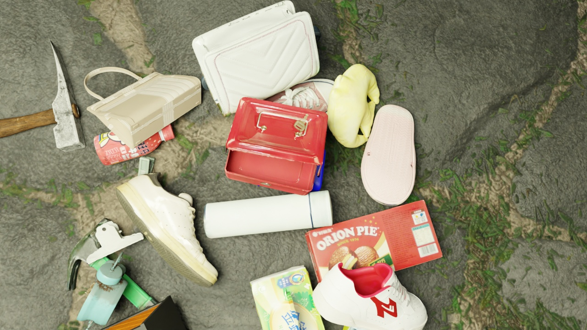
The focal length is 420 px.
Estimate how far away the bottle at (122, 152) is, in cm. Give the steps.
Edge pixels: (96, 151), (173, 130)
True span across the view ≈ 14.9 cm
Apparent span = √((173 - 96)² + (151 - 130)²) = 80 px
Distance from the camera = focal length · true span / apparent span = 420 · 14.9 / 80 = 78.2 cm
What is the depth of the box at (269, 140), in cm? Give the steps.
Edge pixels: (227, 138), (324, 157)
True span across the view ≈ 16.9 cm
Apparent span = √((324 - 227)² + (157 - 138)²) = 99 px
Distance from the camera = focal length · true span / apparent span = 420 · 16.9 / 99 = 71.7 cm
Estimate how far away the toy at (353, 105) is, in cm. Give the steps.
Edge pixels: (363, 65), (341, 144)
True span across the view ≈ 16.2 cm
Apparent span = √((363 - 341)² + (144 - 65)²) = 82 px
Distance from the camera = focal length · true span / apparent span = 420 · 16.2 / 82 = 83.0 cm
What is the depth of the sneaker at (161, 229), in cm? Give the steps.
Edge pixels: (132, 178), (216, 281)
True span across the view ≈ 24.2 cm
Apparent span = √((216 - 132)² + (281 - 178)²) = 133 px
Distance from the camera = focal length · true span / apparent span = 420 · 24.2 / 133 = 76.4 cm
